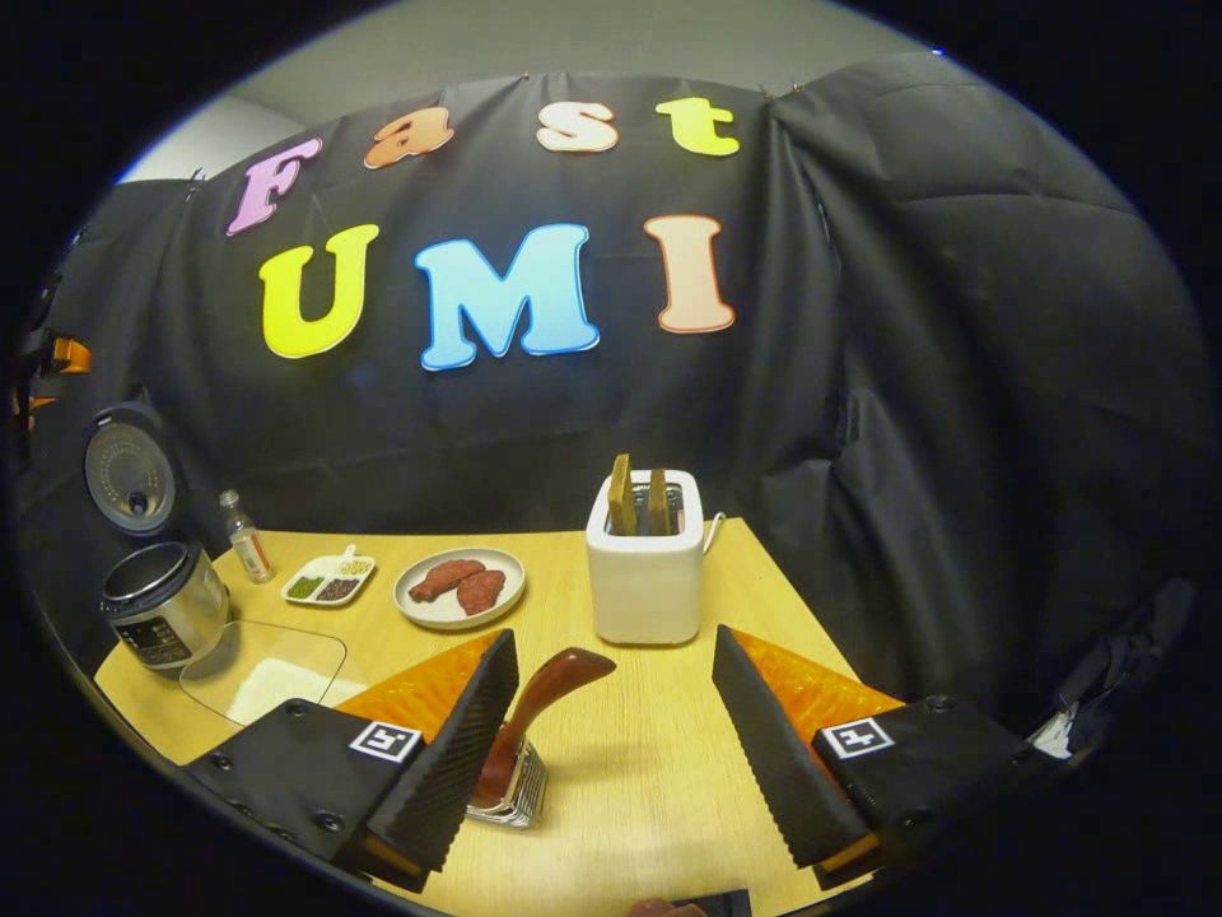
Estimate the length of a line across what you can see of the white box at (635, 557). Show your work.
True span: about 11.8 cm
Edges: (588, 557), (702, 557)
Span in the image = 702 - 588 = 114 px
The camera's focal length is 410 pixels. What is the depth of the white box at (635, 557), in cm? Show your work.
Distance from the camera = focal length * true span / span in the image = 410 * 11.8 / 114 = 42.4 cm
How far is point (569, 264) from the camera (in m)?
0.730
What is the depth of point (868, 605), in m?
0.743
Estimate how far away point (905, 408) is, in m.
0.688
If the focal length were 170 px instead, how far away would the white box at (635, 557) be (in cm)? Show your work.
Distance from the camera = focal length * true span / span in the image = 170 * 11.8 / 114 = 17.6 cm
